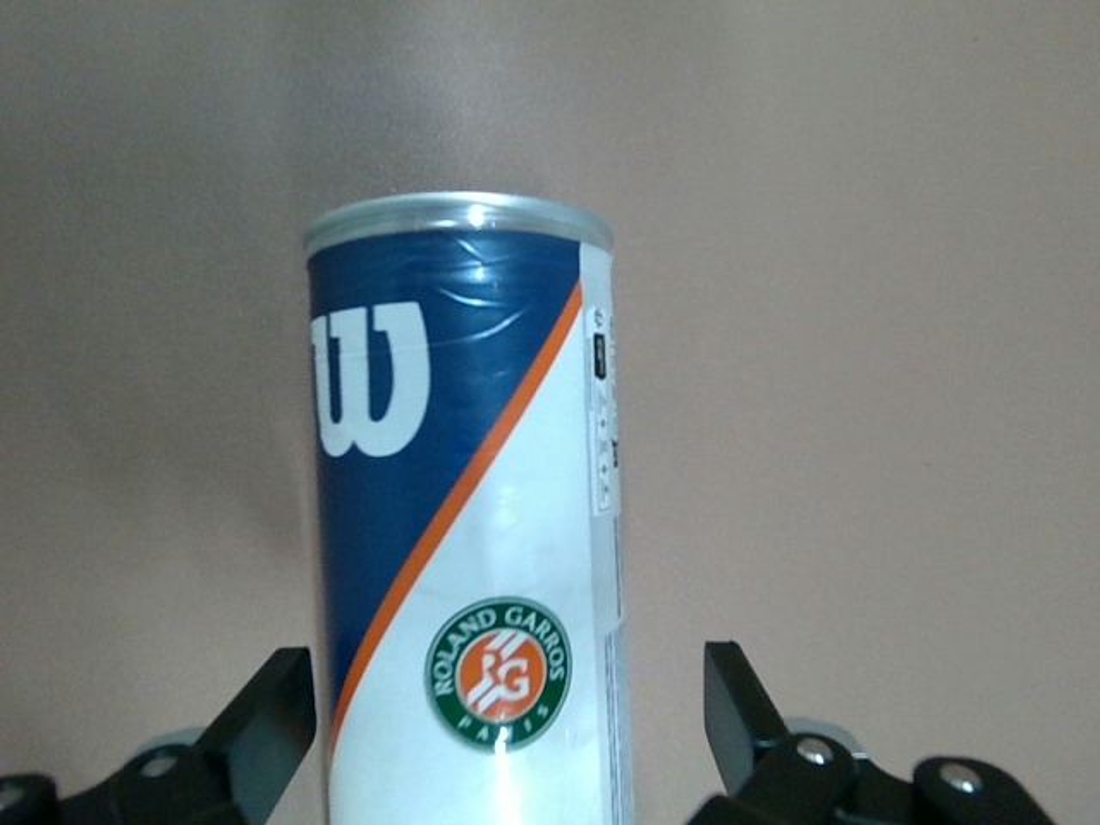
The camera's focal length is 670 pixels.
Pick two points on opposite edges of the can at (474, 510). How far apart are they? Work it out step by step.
Physical span ≈ 5.9 cm
Edges: (319, 517), (620, 504)
Span in the image = sqrt((620 - 319)^2 + (517 - 504)^2) = 301 px
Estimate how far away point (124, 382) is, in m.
0.18
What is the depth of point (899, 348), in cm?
23.8
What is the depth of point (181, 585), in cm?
18.5
